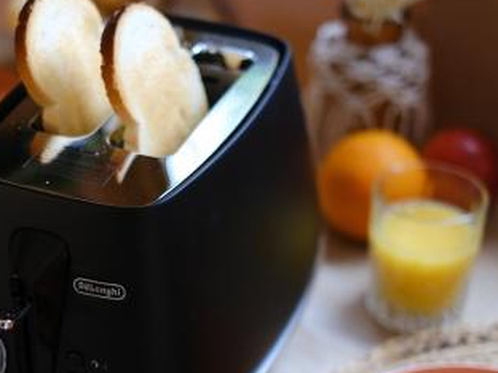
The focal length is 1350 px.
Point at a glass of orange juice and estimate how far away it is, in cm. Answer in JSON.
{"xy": [423, 244], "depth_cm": 87.1}
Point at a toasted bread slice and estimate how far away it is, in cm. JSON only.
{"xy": [150, 80], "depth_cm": 75.0}
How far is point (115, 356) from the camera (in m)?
0.70
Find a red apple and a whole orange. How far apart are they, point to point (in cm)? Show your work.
Red apple: pixel (468, 155), depth ~ 96.2 cm
Whole orange: pixel (359, 176), depth ~ 92.6 cm
Difference across the image ~ 8.3 cm
Depth difference = 96.2 - 92.6 = 3.6 cm
Distance = sqrt(difference across the image**2 + depth difference**2) = sqrt(8.3**2 + 3.6**2) = 9.0 cm
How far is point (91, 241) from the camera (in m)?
0.69
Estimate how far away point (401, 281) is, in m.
0.86
